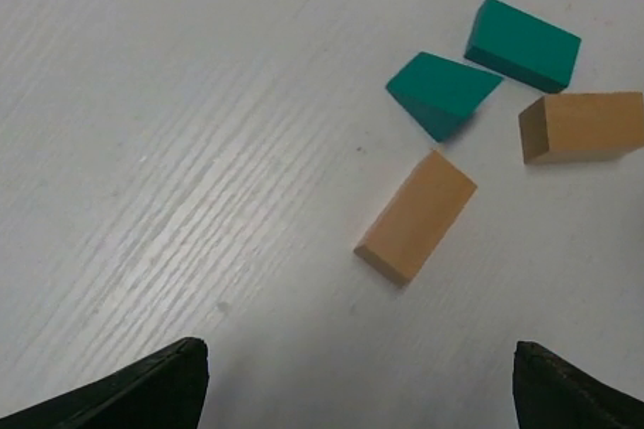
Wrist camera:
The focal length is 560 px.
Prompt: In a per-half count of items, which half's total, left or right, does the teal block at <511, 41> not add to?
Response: left

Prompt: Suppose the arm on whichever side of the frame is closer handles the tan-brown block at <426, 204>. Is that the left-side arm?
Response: no

